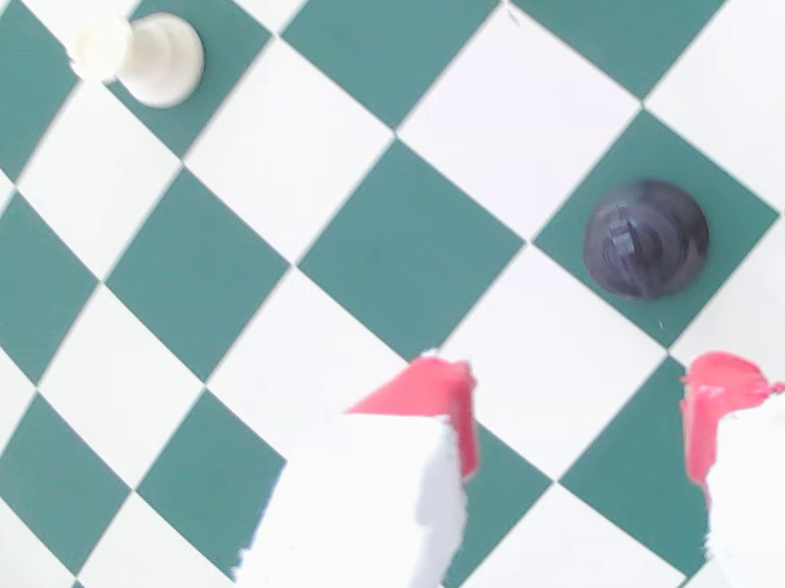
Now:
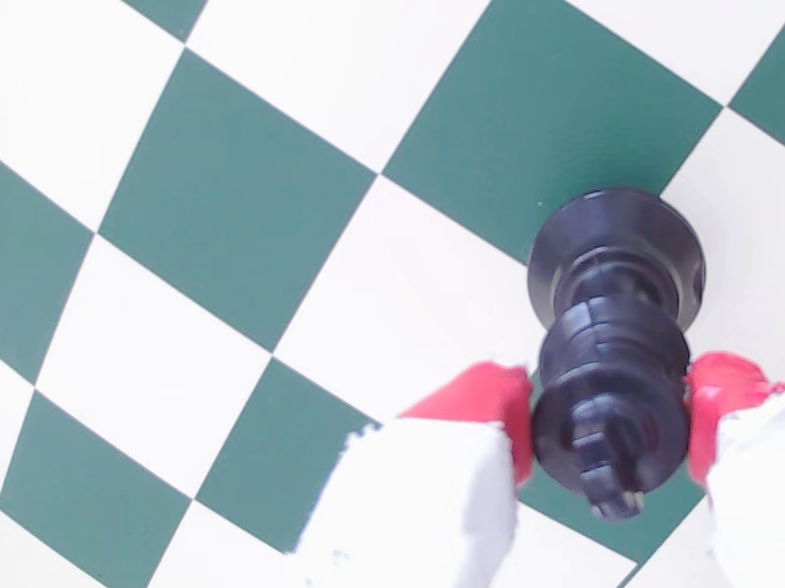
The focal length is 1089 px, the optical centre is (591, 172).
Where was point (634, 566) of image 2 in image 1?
[682, 579]
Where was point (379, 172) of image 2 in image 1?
[528, 241]
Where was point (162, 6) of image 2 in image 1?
[382, 105]
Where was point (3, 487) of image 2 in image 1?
[146, 473]
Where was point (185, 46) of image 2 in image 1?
[395, 136]
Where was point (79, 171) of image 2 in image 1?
[289, 216]
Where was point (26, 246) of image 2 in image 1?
[228, 273]
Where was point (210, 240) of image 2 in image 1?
[389, 283]
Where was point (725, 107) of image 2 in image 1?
[783, 215]
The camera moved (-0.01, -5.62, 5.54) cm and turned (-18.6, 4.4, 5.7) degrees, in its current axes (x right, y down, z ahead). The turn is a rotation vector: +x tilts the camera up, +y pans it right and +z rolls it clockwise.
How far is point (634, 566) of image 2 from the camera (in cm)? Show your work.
Match in image 1: (682, 579)
Lens distortion: too large to triangulate
Depth by eye: about 18.1 cm
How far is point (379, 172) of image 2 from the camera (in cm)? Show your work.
Match in image 1: (528, 241)
Lens distortion: small
Corrected for the turn = (528, 241) rotated by (18.6, -4.4, -5.7) degrees = (429, -109)
Disparity in y = -109 - 172 = -281 px
Pixels from centre = -109 - 172 = -281 px
Depth = (focal length * move down - pixels from centre * move ahead) / disparity = (1089 * (-5.62) - (-281) * 5.54) / (-281) = (-6120.18 - (-1556.74)) / (-281) = -4563.44 / (-281) = 16.2 cm
